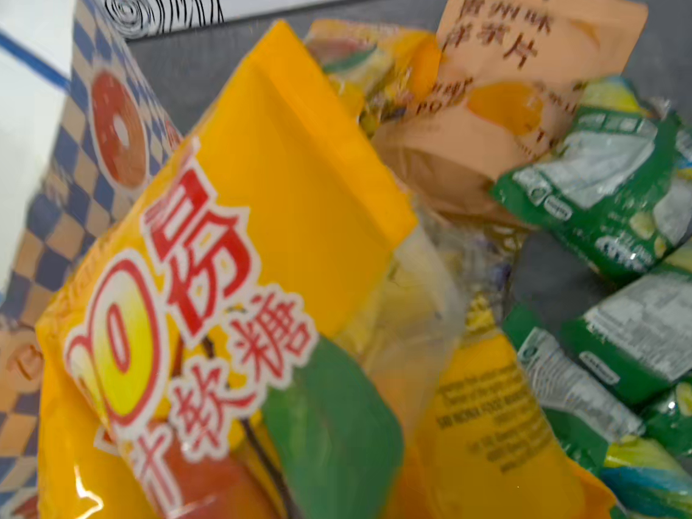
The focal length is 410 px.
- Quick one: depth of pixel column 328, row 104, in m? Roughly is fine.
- 0.08 meters
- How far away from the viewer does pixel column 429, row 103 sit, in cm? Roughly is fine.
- 39 centimeters
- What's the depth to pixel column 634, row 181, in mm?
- 322 millimeters
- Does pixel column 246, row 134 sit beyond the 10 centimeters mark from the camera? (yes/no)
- no
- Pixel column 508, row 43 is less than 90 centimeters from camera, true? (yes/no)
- yes
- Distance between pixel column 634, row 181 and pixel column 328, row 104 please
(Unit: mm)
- 312 millimeters
